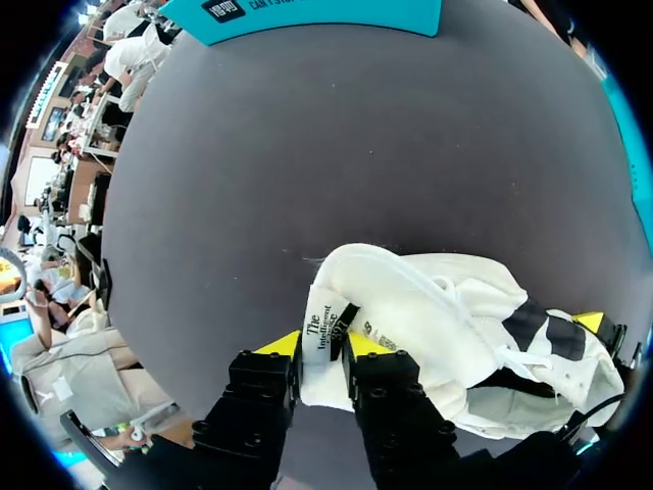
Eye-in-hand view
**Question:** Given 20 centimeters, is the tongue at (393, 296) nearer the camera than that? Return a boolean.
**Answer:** true

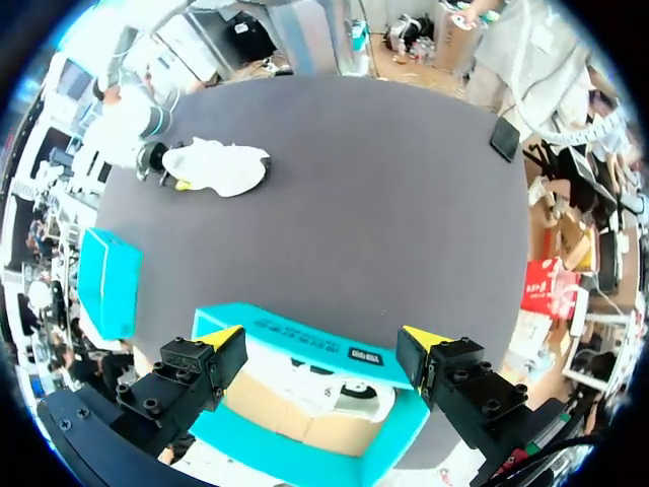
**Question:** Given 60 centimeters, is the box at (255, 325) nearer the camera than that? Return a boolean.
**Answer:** true

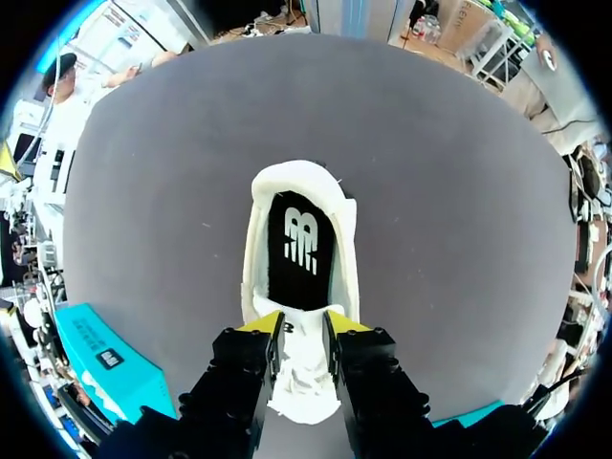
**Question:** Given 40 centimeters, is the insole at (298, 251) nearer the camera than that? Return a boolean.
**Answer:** true

